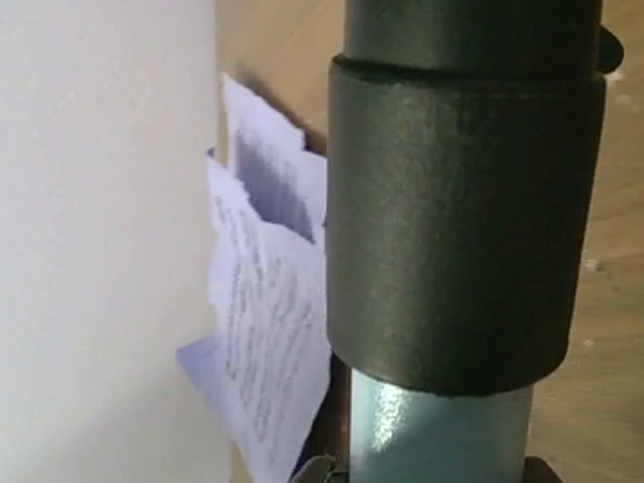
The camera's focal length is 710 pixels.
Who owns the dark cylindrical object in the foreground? The photo doesn't show who owns it, so I can't tell.
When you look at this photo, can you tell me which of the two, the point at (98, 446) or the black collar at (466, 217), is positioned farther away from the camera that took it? The point at (98, 446) is the farther one.
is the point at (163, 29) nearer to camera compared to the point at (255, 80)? no
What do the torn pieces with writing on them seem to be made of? Paper
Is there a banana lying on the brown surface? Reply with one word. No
